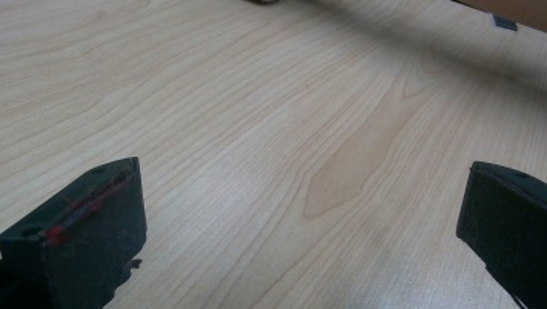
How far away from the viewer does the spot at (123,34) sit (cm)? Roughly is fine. 24 cm
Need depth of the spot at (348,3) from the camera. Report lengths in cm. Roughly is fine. 34 cm
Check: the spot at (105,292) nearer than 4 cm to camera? No
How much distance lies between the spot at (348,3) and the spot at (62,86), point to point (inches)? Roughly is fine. 11 in
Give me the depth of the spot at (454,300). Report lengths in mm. 127 mm
